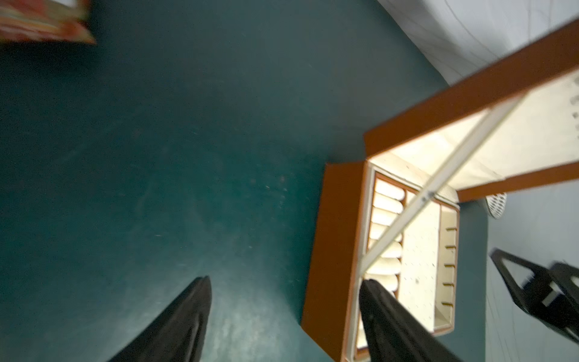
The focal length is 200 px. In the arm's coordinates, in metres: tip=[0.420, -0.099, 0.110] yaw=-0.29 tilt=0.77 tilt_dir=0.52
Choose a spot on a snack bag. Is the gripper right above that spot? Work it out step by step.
Snack bag: pixel (61, 19)
Spot straight below the gripper: (224, 243)
Gap right in the image: about -0.097 m
Gap up in the image: about 0.130 m
Image right, in the arm's axes = (cos(yaw), sin(yaw)) = (cos(-0.29), sin(-0.29)) = (0.958, -0.286)
Image up, in the arm's axes = (-sin(yaw), cos(yaw)) = (0.286, 0.958)
Move = gap right * image right + gap up * image up = -0.097 * (0.958, -0.286) + 0.130 * (0.286, 0.958) = (-0.056, 0.152) m
Target = tip + move = (0.420, -0.099) + (-0.056, 0.152) = (0.364, 0.053) m
Length of the move = sqrt((-0.056)^2 + 0.152^2) = 0.162 m
Lined up (within 0.02 m)? 0.162 >= 0.02, so no
